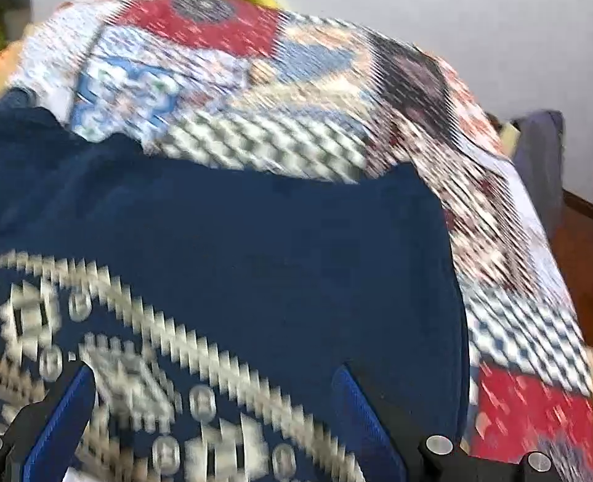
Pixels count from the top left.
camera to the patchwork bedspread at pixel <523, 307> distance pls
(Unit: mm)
318 mm.
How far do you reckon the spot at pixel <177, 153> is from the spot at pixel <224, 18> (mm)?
306 mm.
